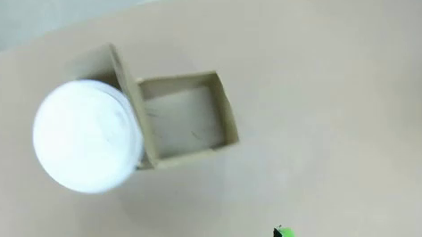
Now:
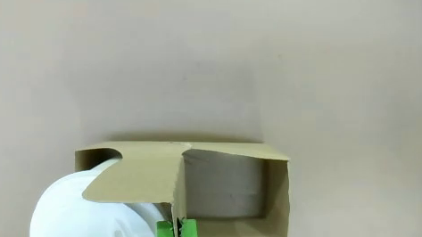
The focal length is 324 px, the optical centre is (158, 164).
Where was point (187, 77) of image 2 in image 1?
[367, 114]
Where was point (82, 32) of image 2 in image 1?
[291, 93]
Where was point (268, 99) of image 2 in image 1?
[410, 117]
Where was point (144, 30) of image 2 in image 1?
[333, 85]
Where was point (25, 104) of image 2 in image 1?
[258, 162]
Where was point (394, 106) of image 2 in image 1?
out of view
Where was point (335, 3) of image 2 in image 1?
[421, 41]
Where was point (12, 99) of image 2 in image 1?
[244, 160]
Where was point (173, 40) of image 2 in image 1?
[352, 89]
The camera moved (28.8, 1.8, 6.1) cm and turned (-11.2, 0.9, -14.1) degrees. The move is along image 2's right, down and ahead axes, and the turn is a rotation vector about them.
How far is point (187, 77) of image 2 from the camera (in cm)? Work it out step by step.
Same point in image 1: (367, 114)
Lens distortion: too large to triangulate
Estimated depth ≈ 33.5 cm
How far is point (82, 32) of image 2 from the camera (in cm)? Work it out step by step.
Same point in image 1: (291, 93)
Lens distortion: too large to triangulate
Estimated depth ≈ 33.3 cm
